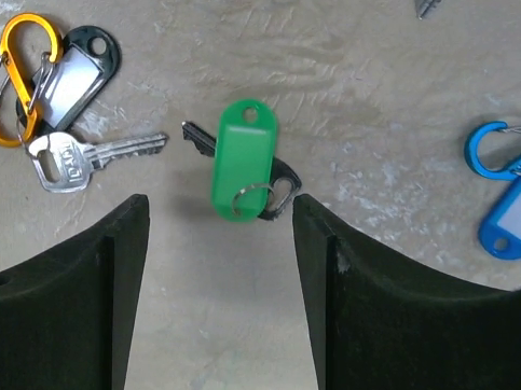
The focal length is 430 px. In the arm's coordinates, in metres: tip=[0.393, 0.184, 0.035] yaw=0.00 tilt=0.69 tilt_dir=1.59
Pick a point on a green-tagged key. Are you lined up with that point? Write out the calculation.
Green-tagged key: pixel (246, 137)
Spot straight below the gripper: (221, 191)
Error right in the picture ≈ 0.009 m
Error up in the picture ≈ 0.021 m
Picture right, in the arm's axes = (cos(yaw), sin(yaw)) = (cos(0.00), sin(0.00)) = (1.000, 0.000)
Picture up, in the arm's axes = (-sin(yaw), cos(yaw)) = (0.000, 1.000)
Move = error right · picture right + error up · picture up = 0.009 · (1.000, 0.000) + 0.021 · (0.000, 1.000) = (0.009, 0.021) m
New position = tip + move = (0.393, 0.184) + (0.009, 0.021) = (0.402, 0.205) m
Length of the move = √(0.009² + 0.021²) = 0.023 m
Lined up (within 0.02 m)? 0.023 ≥ 0.02, so no
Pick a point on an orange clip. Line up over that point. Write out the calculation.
Orange clip: pixel (18, 78)
Spot straight below the gripper: (221, 191)
Error right in the picture ≈ -0.074 m
Error up in the picture ≈ 0.044 m
Picture right, in the arm's axes = (cos(yaw), sin(yaw)) = (cos(0.00), sin(0.00)) = (1.000, 0.000)
Picture up, in the arm's axes = (-sin(yaw), cos(yaw)) = (0.000, 1.000)
Move = error right · picture right + error up · picture up = -0.074 · (1.000, 0.000) + 0.044 · (0.000, 1.000) = (-0.074, 0.044) m
New position = tip + move = (0.393, 0.184) + (-0.074, 0.044) = (0.319, 0.228) m
Length of the move = √((-0.074)² + 0.044²) = 0.086 m
Lined up before moving (within 0.02 m)? 0.086 ≥ 0.02, so no
